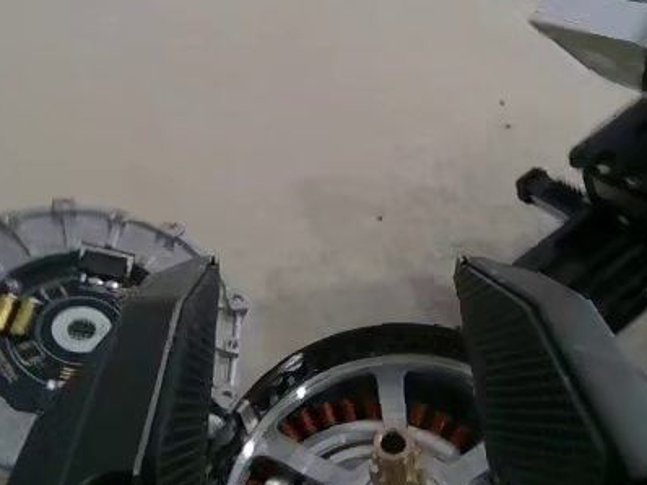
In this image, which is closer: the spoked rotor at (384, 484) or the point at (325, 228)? spoked rotor at (384, 484)
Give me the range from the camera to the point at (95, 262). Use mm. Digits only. 175
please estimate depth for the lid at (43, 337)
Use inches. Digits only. 6.3
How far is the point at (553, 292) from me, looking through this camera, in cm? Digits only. 8.4
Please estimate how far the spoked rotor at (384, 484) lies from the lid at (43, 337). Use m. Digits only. 0.092
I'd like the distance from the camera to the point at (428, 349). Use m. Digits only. 0.179
